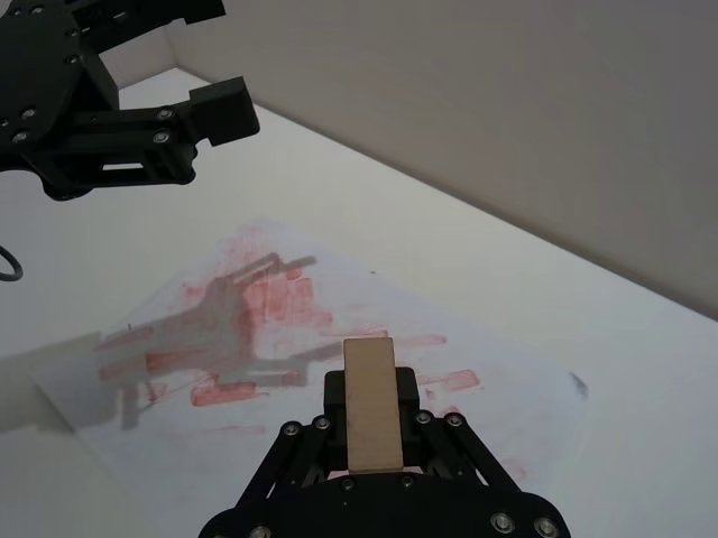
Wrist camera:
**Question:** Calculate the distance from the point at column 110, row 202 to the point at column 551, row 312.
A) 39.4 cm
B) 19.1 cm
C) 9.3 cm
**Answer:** A

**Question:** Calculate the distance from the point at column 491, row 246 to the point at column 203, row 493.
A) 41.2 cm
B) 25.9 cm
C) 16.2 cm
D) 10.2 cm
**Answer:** B

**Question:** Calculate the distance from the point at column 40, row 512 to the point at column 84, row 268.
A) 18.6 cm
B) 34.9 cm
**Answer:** A

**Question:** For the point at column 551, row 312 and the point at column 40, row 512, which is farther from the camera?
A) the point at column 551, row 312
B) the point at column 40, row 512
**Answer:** A

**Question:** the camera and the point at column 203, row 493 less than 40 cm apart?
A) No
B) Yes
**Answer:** B

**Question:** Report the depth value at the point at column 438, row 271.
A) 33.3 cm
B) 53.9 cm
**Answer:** A

